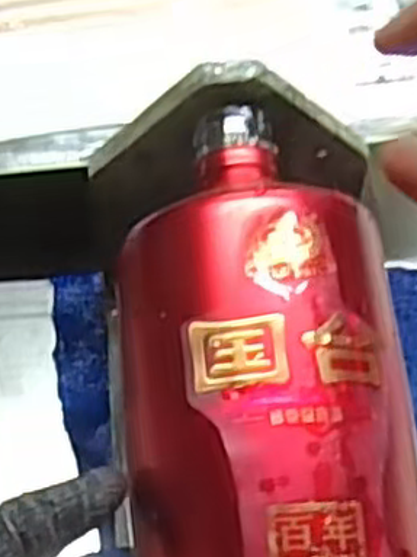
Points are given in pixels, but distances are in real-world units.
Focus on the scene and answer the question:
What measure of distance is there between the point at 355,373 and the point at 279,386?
0.069 feet

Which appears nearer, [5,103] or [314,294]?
[314,294]

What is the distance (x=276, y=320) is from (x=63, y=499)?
0.239ft

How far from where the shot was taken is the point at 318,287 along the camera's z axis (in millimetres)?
259

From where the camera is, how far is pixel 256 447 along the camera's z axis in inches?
9.46

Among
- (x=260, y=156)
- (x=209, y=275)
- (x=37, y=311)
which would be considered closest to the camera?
(x=209, y=275)

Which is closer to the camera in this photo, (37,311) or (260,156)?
(260,156)

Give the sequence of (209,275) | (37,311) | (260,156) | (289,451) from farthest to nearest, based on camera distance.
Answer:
(37,311) > (260,156) > (209,275) > (289,451)

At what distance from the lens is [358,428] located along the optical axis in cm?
24.7

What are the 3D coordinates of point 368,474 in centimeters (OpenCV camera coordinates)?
(4.0, 5.0, 24.3)

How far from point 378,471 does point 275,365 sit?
0.04 metres

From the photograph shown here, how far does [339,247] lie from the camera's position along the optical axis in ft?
0.88

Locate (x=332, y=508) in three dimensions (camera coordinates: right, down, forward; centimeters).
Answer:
(3.1, 5.7, 23.7)

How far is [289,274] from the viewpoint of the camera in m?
0.26

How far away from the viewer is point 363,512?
0.783ft

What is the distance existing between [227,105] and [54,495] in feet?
0.46

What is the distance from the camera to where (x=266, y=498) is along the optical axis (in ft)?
0.77

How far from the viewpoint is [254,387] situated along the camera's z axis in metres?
0.25

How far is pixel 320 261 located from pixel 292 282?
11 mm

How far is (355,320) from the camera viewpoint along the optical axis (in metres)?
0.26

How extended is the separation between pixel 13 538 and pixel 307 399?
0.08 metres

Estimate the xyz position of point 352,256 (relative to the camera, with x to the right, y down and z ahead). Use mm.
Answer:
(40, -6, 273)

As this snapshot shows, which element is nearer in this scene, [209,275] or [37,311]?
[209,275]
